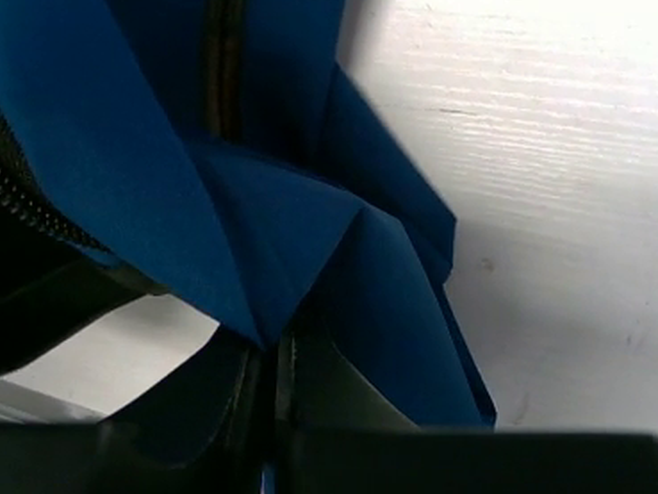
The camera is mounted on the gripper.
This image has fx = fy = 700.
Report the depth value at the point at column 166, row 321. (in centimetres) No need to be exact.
about 30 cm

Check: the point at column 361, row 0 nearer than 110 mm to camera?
no

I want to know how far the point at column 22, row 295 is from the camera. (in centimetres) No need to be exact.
about 20 cm

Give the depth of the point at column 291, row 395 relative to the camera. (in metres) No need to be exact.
about 0.09 m

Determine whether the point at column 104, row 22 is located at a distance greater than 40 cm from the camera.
no

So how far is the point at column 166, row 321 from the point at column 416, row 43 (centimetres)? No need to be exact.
about 15 cm

